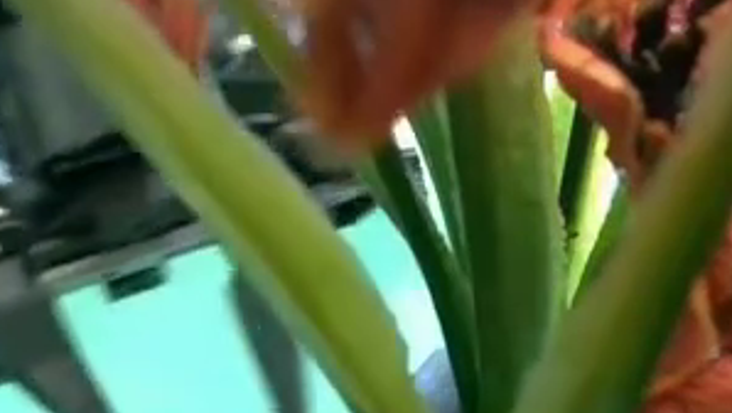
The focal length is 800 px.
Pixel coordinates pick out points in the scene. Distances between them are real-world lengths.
[request] How far is the spot at pixel (38, 269) from the spot at pixel (634, 109)? Round it.
[reply] ~21 centimetres
[request] What distance separates the spot at pixel (634, 109) from the camera? Round it.
[reply] About 7 centimetres from the camera.
[request] Along the optical axis, what's the offset from the spot at pixel (605, 345) to the spot at pixel (18, 360)? Round it.
[reply] It's 17 centimetres deeper.
[request] Measure the spot at pixel (18, 360) to the spot at pixel (52, 141), straight line. Round it.
[reply] roughly 6 centimetres
[request] Can you tell me whether the spot at pixel (52, 141) or the spot at pixel (566, 247) is closer to the camera?
[reply] The spot at pixel (566, 247), by the look of it.
[request] How much distance lies between the spot at pixel (566, 247) and the spot at pixel (472, 394), point to point? Round it.
[reply] About 2 centimetres.
